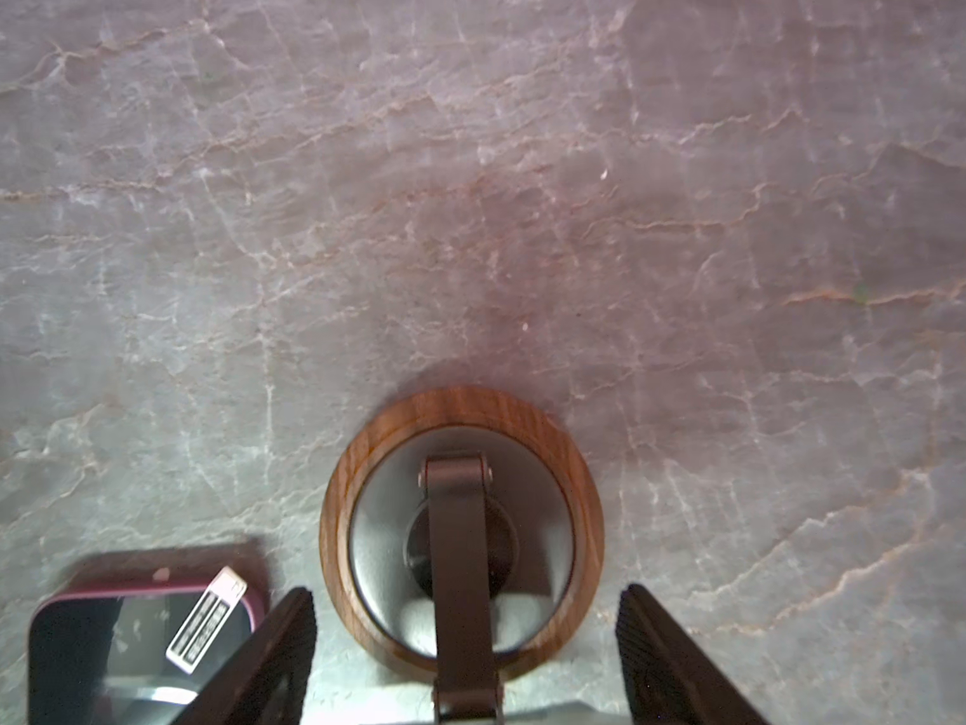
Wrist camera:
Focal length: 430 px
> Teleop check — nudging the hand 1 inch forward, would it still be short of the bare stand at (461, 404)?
yes
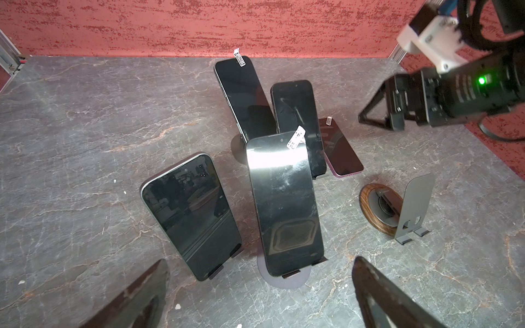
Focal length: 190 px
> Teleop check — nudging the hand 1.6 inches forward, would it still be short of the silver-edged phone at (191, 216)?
yes
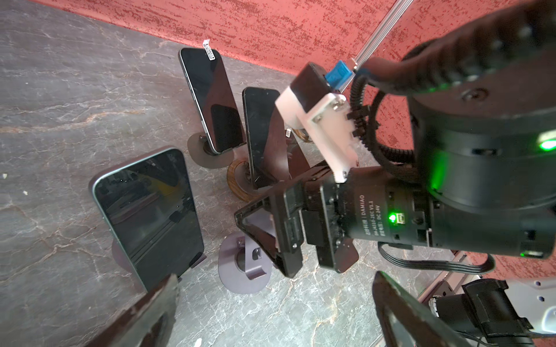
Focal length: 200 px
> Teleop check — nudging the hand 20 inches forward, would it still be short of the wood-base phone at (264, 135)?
no
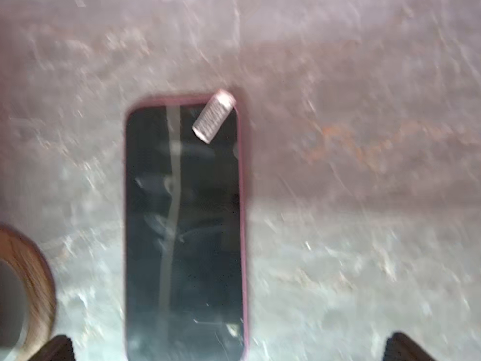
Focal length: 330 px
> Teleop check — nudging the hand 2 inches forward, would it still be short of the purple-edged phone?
yes
